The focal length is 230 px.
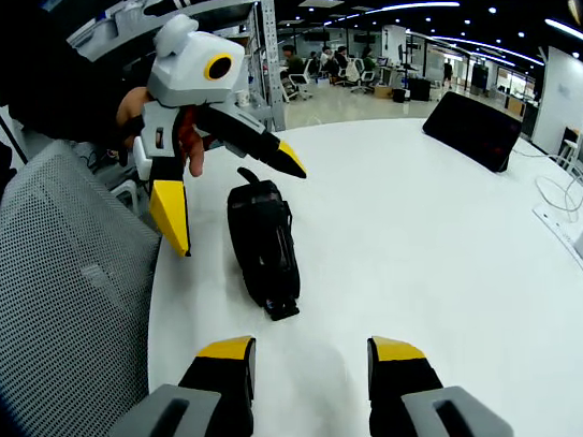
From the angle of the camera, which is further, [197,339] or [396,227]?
[396,227]

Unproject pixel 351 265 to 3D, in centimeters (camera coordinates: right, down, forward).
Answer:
(5.7, 4.4, 20.7)

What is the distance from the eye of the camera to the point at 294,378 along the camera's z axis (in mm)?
135

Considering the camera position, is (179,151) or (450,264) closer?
(179,151)

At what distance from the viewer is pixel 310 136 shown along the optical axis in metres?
0.467

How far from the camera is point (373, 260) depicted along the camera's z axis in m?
0.209

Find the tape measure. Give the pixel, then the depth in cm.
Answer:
(264,243), 16.0 cm

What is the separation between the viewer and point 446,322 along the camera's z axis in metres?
0.145

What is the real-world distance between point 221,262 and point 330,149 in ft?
0.942

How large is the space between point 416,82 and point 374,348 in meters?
5.231

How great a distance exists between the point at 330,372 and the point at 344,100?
4.279 metres

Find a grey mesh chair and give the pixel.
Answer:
(60, 324)

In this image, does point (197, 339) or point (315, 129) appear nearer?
point (197, 339)

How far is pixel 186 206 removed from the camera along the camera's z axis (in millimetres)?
138

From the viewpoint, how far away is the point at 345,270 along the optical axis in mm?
205

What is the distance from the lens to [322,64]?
4.054 meters

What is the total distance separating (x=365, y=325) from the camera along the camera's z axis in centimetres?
16.0

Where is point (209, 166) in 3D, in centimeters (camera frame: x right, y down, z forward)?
(-16.0, -10.2, 42.0)

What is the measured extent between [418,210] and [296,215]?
153mm
